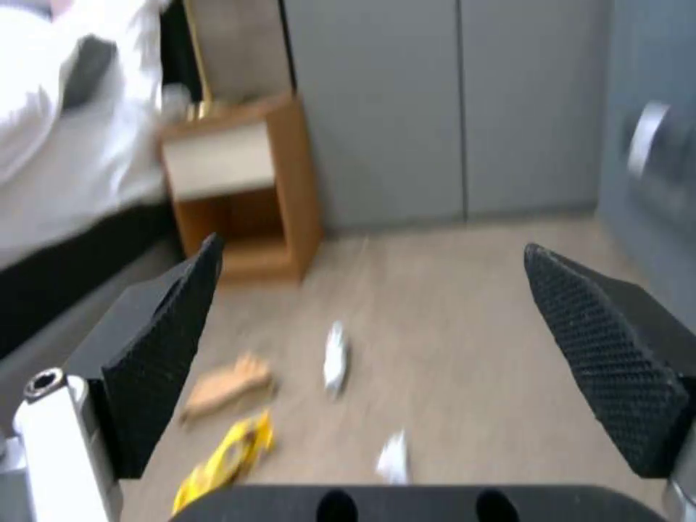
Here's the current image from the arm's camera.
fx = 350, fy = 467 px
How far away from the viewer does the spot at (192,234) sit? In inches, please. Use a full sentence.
The spot at (192,234) appears at a camera distance of 46.4 in.
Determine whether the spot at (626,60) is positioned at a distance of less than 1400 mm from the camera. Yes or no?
Yes.
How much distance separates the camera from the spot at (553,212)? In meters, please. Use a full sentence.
In this image, the depth of the spot at (553,212) is roughly 1.173 m.
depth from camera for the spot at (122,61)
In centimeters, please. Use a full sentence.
Along the camera's viewing axis, the spot at (122,61) is 104.6 cm out.
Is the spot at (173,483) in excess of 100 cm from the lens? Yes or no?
No.
